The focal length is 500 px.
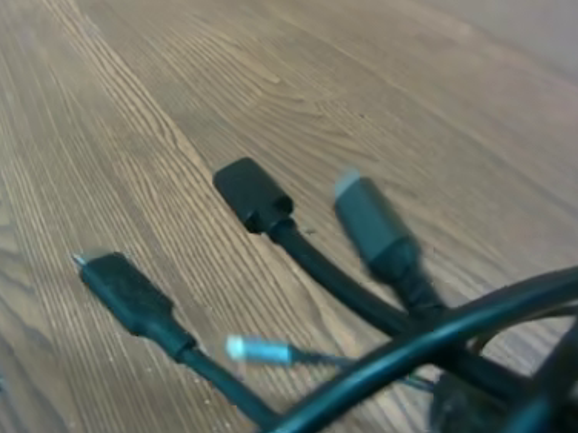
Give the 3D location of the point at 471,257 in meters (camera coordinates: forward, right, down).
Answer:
(0.365, 0.122, 0.028)

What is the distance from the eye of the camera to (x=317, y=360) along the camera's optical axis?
0.981 ft

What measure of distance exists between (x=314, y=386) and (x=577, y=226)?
0.778 ft

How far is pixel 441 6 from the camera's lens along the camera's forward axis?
63.6cm

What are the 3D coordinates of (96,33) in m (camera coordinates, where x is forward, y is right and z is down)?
(0.546, -0.222, -0.213)

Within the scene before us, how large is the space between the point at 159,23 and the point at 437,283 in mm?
432

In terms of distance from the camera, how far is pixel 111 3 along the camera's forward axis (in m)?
0.60

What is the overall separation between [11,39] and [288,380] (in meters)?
0.49

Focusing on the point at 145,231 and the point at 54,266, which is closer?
the point at 54,266

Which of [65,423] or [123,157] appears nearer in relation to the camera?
[65,423]

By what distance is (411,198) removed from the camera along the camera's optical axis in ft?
1.31

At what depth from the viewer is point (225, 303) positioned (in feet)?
1.04

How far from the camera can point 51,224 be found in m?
0.35

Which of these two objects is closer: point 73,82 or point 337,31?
point 73,82

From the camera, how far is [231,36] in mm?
560

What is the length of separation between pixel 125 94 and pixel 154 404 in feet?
1.02

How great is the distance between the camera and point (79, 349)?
11.20 inches

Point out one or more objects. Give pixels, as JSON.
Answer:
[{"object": "loose plugs", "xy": [123, 295]}]
